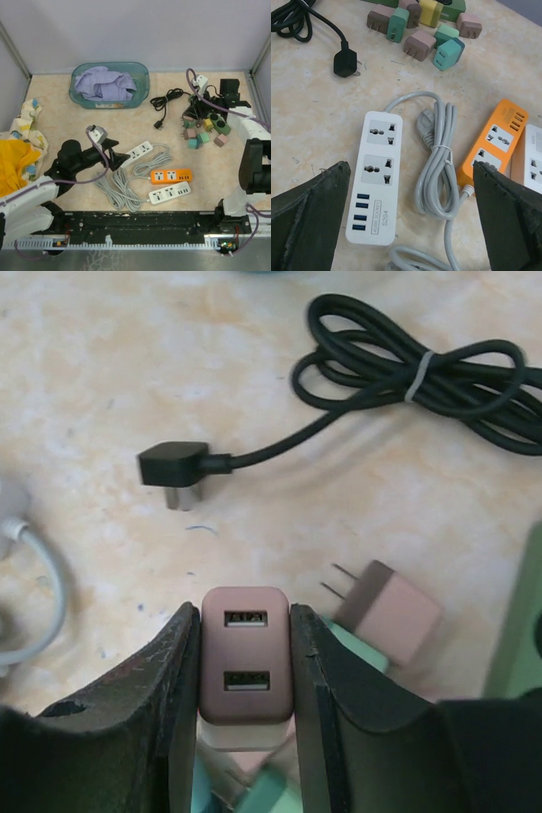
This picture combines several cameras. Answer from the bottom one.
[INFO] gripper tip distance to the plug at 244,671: 1.1 inches
